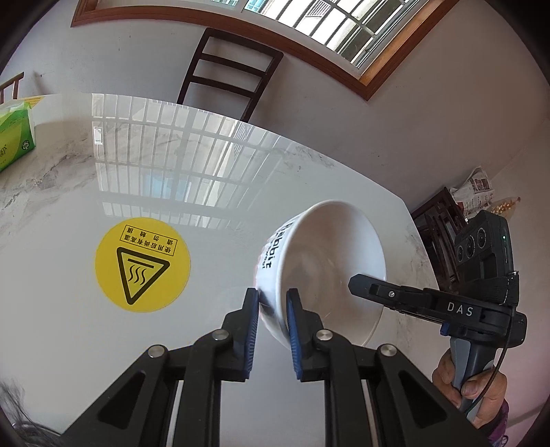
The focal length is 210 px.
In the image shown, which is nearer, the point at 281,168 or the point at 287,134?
the point at 281,168

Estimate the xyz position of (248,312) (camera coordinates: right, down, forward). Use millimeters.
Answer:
(-10, 34, 94)

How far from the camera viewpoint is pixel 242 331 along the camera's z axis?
8.0 centimetres

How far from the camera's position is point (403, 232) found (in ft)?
1.610

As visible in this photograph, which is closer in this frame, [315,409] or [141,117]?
[315,409]

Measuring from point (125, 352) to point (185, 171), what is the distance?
22.2cm

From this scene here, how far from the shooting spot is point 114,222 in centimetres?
17.4

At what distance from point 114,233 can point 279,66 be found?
3.027 feet

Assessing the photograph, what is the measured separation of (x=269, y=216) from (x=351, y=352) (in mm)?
229

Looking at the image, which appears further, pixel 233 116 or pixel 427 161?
pixel 427 161

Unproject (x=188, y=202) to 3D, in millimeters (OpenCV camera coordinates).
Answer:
(-97, -42, 231)

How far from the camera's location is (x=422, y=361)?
0.282 meters

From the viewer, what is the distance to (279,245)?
117mm

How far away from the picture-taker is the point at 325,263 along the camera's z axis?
0.597 feet

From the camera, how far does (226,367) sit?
6.3 centimetres

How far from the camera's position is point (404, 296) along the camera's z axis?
0.127 metres

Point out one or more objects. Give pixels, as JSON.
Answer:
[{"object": "marble table", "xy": [102, 343]}]

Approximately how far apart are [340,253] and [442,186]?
2197mm
